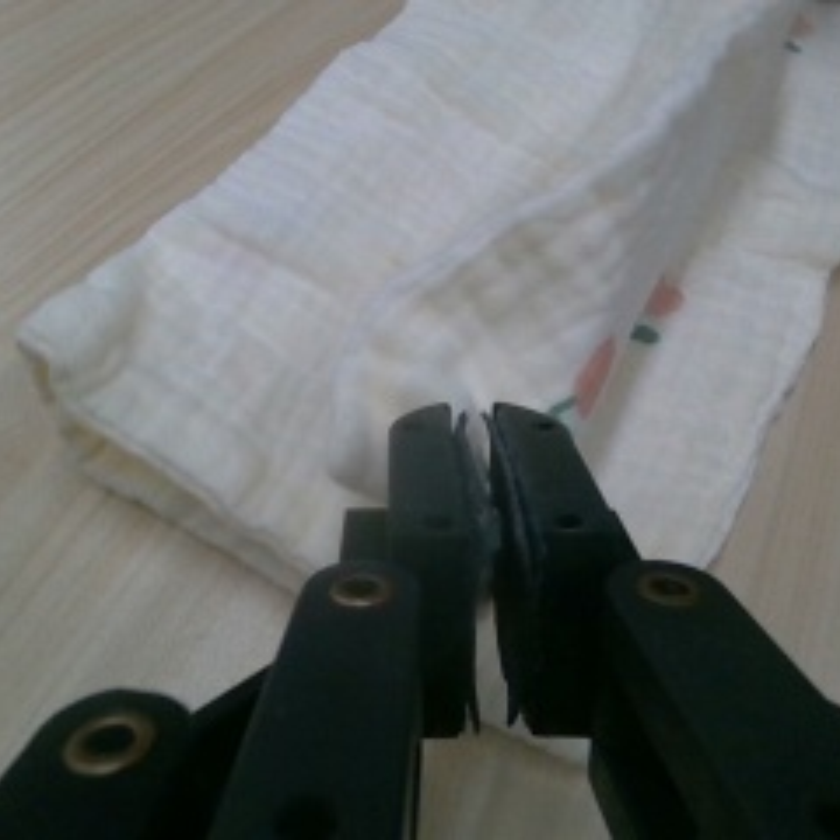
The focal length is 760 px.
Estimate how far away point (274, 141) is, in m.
0.188
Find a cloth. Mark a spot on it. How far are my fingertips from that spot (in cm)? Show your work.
Where the fingertips would meet: at (468, 463), depth ≈ 11.2 cm
Cloth: at (540, 218), depth ≈ 16.6 cm
Ahead = object depth − fingertip depth = 16.6 − 11.2 = 5.4 cm
Right of the fingertips ≈ 2.1 cm
Down from the fingertips ≈ -5.1 cm
Straight-line distance = √(ahead² + right² + down²) = √(5.4² + 2.1² + (-5.1)²) = 7.7 cm
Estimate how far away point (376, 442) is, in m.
0.123
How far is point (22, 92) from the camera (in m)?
0.205
